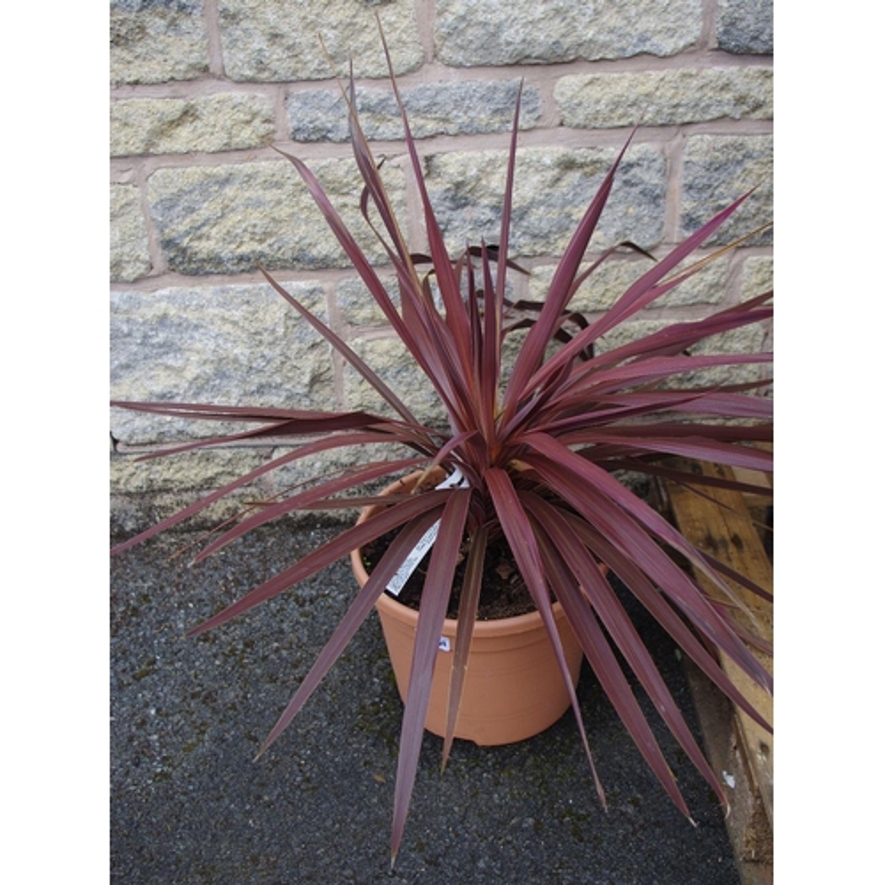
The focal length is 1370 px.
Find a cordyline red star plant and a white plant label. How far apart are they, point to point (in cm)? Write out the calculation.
Cordyline red star plant: pixel (523, 464), depth ≈ 152.7 cm
White plant label: pixel (425, 540), depth ≈ 153.7 cm
Offset across the image ≈ 13.9 cm
Depth offset = 153.7 − 152.7 = 1.0 cm
Total distance = √(offset across the image² + depth offset²) = √(13.9² + 1.0²) = 13.9 cm
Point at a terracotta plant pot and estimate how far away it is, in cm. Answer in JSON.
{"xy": [492, 666], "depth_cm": 158.4}
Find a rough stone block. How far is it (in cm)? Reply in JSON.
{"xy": [259, 216], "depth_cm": 180.9}
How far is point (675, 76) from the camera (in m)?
1.718
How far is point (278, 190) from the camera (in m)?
1.792
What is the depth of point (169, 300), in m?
1.866
